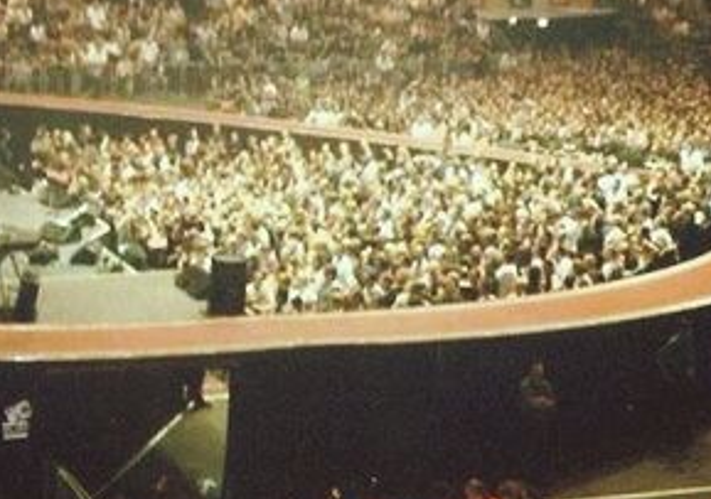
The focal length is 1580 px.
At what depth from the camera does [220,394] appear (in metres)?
13.5

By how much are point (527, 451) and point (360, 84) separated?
43.7 feet

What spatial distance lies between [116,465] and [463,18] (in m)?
19.7

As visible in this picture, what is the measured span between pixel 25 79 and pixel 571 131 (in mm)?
7520

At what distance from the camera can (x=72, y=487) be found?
35.3 ft

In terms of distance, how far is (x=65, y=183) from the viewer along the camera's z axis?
58.7 ft

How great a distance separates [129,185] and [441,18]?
522 inches

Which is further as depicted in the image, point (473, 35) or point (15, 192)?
point (473, 35)

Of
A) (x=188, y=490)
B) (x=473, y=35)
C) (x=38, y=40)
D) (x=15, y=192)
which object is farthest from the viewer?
(x=473, y=35)

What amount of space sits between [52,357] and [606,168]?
10.2m

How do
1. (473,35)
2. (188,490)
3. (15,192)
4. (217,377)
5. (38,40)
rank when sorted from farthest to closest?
(473,35), (38,40), (15,192), (217,377), (188,490)

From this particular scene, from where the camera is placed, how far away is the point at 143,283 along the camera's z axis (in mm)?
14257

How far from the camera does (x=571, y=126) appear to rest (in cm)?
2252

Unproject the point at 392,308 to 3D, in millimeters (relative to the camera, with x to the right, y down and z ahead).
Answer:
(291, 472, 12790)

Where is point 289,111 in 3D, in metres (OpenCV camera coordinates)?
(-0.95, -1.97, 22.63)

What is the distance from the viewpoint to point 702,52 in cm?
3137

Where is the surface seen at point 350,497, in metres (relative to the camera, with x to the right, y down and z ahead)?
(-0.04, 1.73, 11.17)

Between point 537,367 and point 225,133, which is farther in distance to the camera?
point 225,133

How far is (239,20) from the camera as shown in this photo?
2612cm

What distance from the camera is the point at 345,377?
37.5 ft

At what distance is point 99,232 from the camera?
15.6 m

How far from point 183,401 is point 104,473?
1.23 m

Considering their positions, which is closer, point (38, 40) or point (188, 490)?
point (188, 490)
